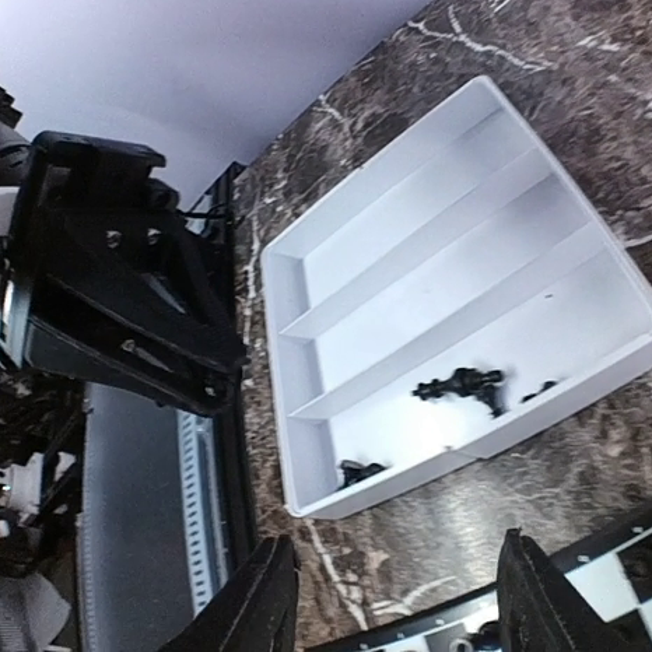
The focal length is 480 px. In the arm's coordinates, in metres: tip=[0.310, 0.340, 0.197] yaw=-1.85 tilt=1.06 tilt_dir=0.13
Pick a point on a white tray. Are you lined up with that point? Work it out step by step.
White tray: at (459, 252)
Spot straight below the gripper: (589, 542)
Error right in the image: about -0.071 m
Error up in the image: about 0.212 m
Image right, in the arm's axes = (cos(yaw), sin(yaw)) = (cos(-1.85), sin(-1.85)) = (-0.276, -0.961)
Image up, in the arm's axes = (-sin(yaw), cos(yaw)) = (0.961, -0.276)
Move = error right * image right + error up * image up = -0.071 * (-0.276, -0.961) + 0.212 * (0.961, -0.276) = (0.223, 0.010) m
Goal = tip + move = (0.310, 0.340) + (0.223, 0.010) = (0.533, 0.350) m
Distance to move = sqrt(0.223^2 + 0.010^2) = 0.223 m
Lined up (within 0.02 m)? 0.223 >= 0.02, so no
